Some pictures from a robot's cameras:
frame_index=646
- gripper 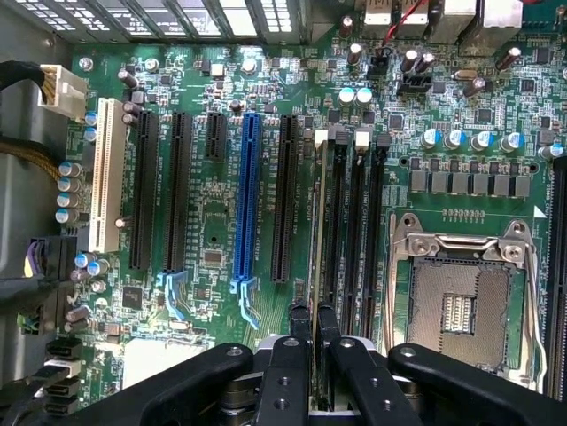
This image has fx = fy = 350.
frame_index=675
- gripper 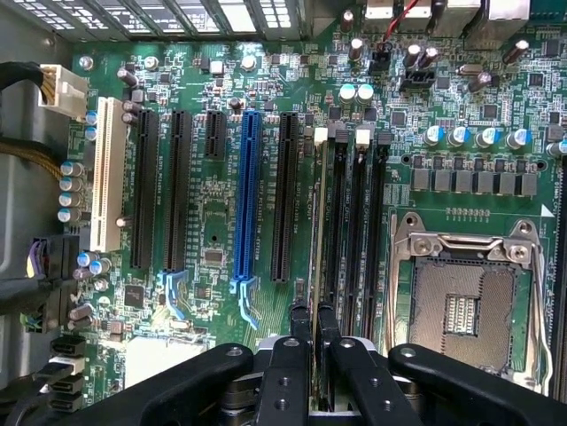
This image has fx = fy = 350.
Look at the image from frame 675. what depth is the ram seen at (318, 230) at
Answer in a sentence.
The ram seen at (318, 230) is at a depth of 7.3 inches.
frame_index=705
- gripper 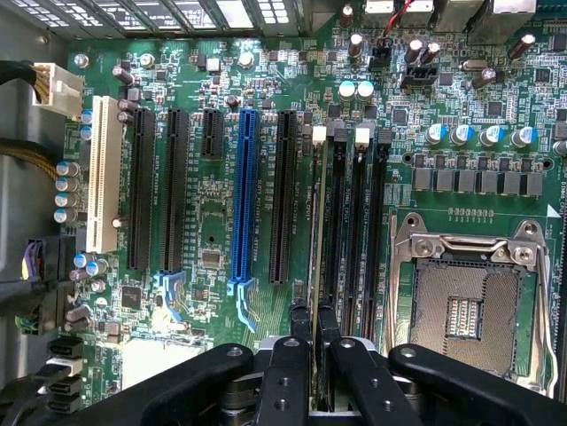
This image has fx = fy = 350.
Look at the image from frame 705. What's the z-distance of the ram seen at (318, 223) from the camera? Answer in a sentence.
In camera coordinates, the ram seen at (318, 223) has a depth of 7.2 inches.
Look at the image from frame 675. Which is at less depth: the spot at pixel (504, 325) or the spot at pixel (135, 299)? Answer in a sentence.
Of the spot at pixel (504, 325) and the spot at pixel (135, 299), nearest the camera position is the spot at pixel (504, 325).
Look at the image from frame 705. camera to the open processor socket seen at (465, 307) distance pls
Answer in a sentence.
The camera is separated from the open processor socket seen at (465, 307) by 6.9 inches.
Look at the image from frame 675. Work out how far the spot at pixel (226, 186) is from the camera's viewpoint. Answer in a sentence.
The z-distance from the camera to the spot at pixel (226, 186) is 7.8 inches.
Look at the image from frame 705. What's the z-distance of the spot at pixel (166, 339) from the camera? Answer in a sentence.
The camera sees the spot at pixel (166, 339) at a depth of 7.9 inches.
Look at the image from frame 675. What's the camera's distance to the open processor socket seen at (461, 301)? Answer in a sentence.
The camera depth at the open processor socket seen at (461, 301) is 7.1 inches.
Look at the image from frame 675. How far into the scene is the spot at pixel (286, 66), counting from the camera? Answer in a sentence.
Looking through the camera, the spot at pixel (286, 66) is about 7.6 inches away.
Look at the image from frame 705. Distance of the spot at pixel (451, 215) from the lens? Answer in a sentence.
The camera depth at the spot at pixel (451, 215) is 7.0 inches.
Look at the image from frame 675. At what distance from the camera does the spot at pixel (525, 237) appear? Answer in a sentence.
Looking through the camera, the spot at pixel (525, 237) is about 6.9 inches away.
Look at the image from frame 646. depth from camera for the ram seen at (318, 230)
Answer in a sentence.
The z-distance from the camera to the ram seen at (318, 230) is 7.3 inches.
